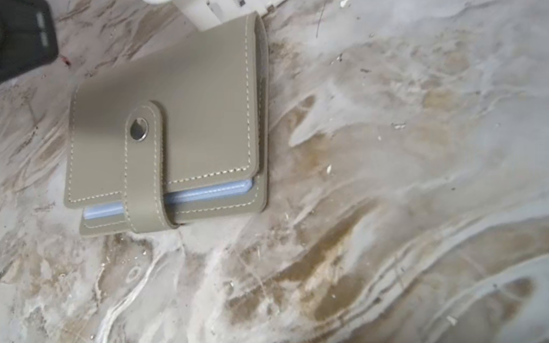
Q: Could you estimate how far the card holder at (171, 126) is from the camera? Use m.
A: ~0.150 m
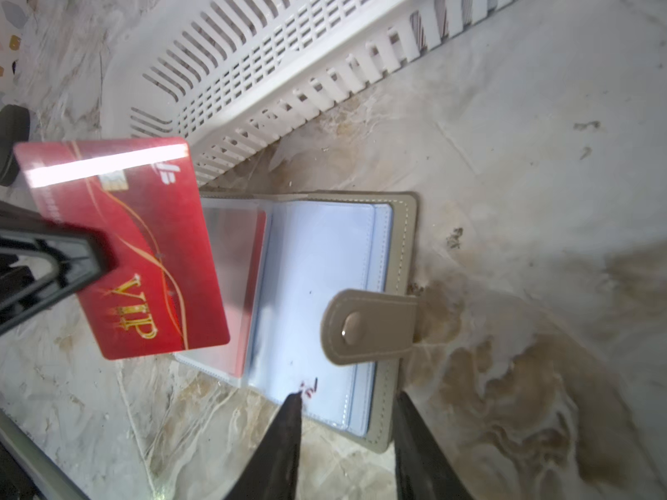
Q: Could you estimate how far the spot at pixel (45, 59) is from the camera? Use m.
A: ~0.428 m
